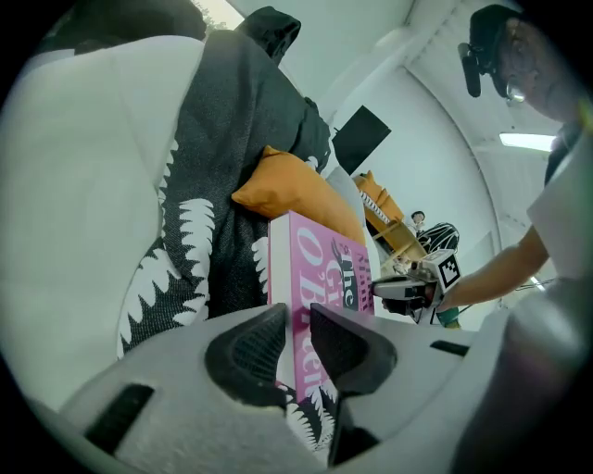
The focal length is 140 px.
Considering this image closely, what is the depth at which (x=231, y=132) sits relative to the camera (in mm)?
181

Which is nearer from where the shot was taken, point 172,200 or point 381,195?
point 172,200

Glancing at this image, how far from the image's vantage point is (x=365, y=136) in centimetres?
115.5

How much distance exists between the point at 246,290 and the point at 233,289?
0.016 meters

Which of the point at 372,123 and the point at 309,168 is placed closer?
the point at 309,168

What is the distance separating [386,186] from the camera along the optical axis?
2202 mm

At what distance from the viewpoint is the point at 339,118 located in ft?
5.270

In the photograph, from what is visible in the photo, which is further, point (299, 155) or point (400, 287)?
point (299, 155)

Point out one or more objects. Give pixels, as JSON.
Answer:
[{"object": "book", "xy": [320, 269]}]

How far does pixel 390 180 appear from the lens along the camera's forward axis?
2142 millimetres

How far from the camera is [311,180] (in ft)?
0.823

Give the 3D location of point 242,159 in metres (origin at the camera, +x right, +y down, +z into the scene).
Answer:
(-0.092, -0.129, 0.209)

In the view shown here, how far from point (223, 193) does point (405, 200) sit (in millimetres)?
2988

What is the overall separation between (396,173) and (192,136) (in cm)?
285.9

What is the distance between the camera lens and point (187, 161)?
0.143 metres

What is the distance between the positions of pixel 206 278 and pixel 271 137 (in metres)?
0.315

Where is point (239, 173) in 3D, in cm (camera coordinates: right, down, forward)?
(-9.6, -10.5, 21.3)

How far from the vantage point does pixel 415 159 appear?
1818 millimetres
